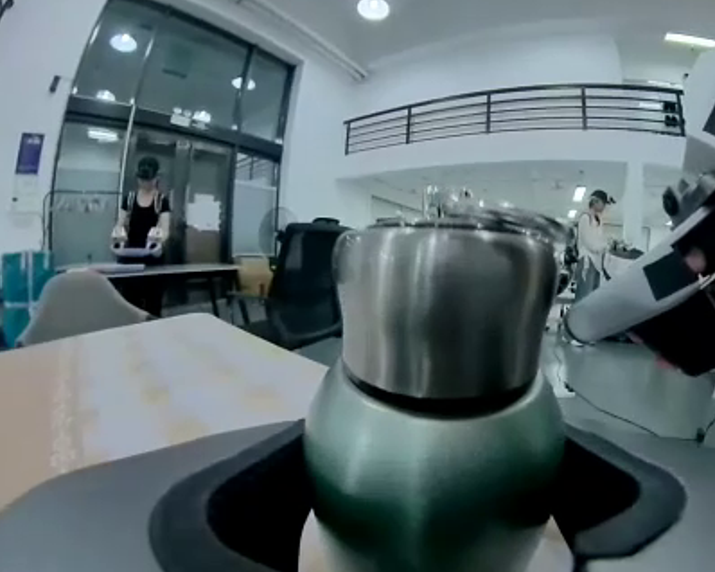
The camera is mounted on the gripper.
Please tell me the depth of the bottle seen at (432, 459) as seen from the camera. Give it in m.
0.064
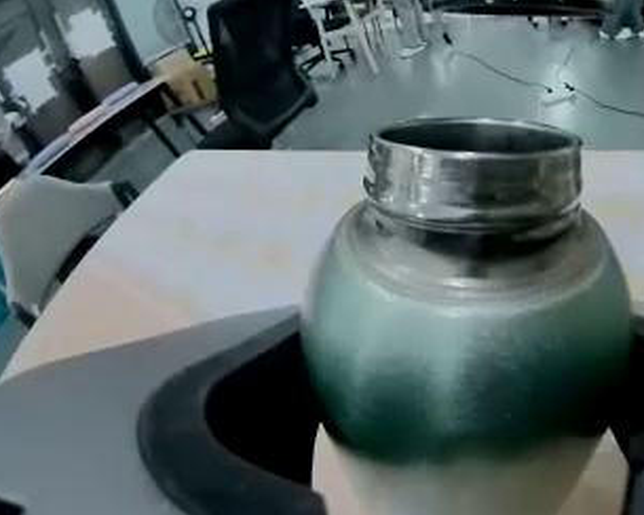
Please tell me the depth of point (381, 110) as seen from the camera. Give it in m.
2.018
